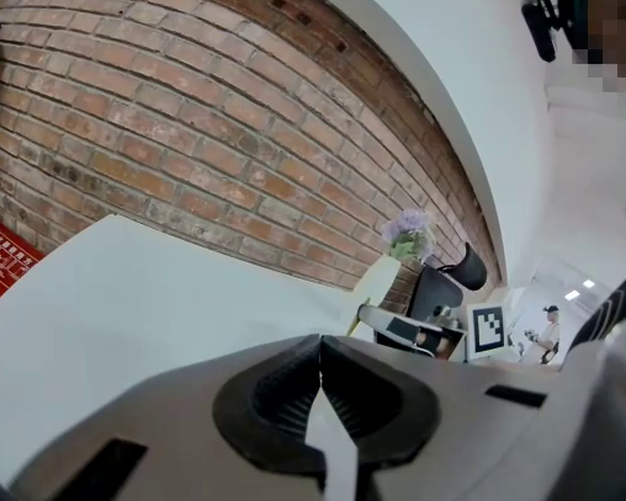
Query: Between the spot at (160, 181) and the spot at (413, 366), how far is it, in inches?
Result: 21 inches.
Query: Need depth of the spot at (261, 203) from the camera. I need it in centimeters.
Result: 45 centimeters.
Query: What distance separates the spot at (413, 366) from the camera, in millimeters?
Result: 66 millimeters.
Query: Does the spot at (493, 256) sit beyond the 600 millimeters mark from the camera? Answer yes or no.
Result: Yes.
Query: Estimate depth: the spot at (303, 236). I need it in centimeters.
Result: 54 centimeters.
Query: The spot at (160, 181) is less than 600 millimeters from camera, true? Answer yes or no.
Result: Yes.
